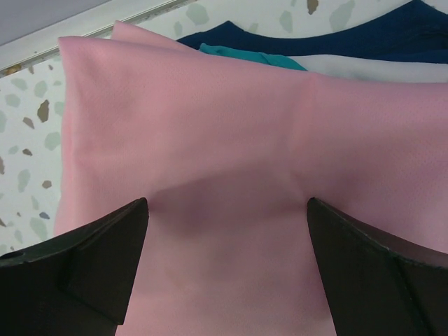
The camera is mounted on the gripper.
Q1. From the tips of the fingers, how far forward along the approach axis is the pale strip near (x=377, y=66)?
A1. ~0.078m

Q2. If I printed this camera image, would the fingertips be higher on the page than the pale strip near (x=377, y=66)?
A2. no

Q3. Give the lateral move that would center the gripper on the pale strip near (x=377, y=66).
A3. right: 0.094m

